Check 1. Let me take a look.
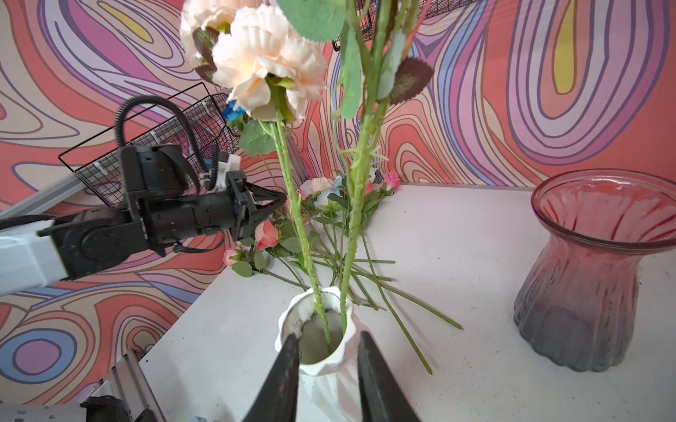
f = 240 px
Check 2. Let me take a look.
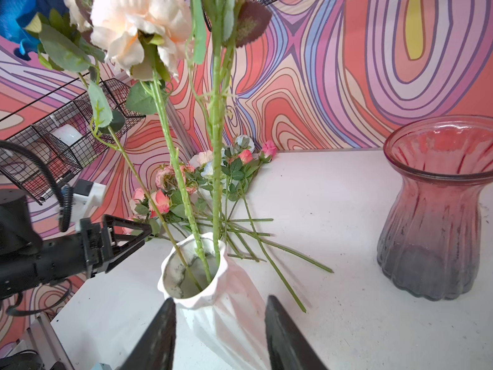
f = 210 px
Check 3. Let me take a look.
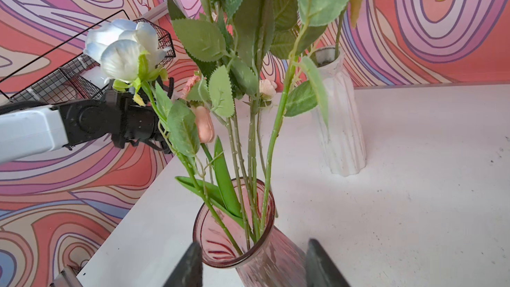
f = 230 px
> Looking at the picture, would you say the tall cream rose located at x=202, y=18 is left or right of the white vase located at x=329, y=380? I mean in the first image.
left
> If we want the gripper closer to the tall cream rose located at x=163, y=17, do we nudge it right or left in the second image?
left
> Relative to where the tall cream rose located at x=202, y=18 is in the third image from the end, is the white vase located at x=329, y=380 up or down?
down
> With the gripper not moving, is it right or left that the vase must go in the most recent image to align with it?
left
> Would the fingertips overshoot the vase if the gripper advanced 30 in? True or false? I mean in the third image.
true
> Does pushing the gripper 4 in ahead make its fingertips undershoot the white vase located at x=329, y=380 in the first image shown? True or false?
false
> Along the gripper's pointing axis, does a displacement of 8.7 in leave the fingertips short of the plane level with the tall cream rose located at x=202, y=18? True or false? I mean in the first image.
false
